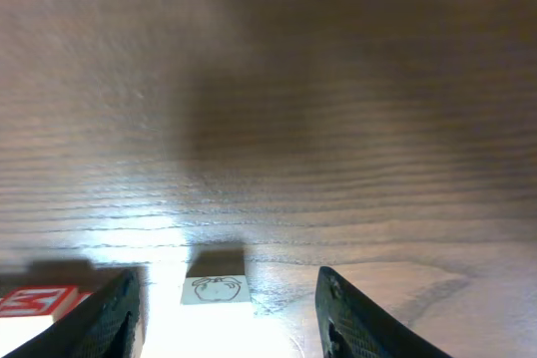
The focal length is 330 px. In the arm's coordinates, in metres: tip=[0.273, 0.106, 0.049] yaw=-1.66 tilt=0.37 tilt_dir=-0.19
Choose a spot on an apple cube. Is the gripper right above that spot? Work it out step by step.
Apple cube: pixel (217, 289)
Spot straight below the gripper: (216, 242)
Offset right in the image ≈ 0.000 m
Offset up in the image ≈ -0.018 m
Image right, in the arm's axes = (cos(yaw), sin(yaw)) = (cos(-1.66), sin(-1.66)) = (-0.089, -0.996)
Image up, in the arm's axes = (-sin(yaw), cos(yaw)) = (0.996, -0.089)
Move = offset right × image right + offset up × image up = 0.000 × (-0.089, -0.996) + (-0.018) × (0.996, -0.089) = (-0.018, 0.002) m
Target = tip + move = (0.273, 0.106) + (-0.018, 0.002) = (0.255, 0.108) m
Distance to move = √((-0.018)² + 0.002²) = 0.018 m
Lined up (within 0.02 m)? 0.018 < 0.02, so yes
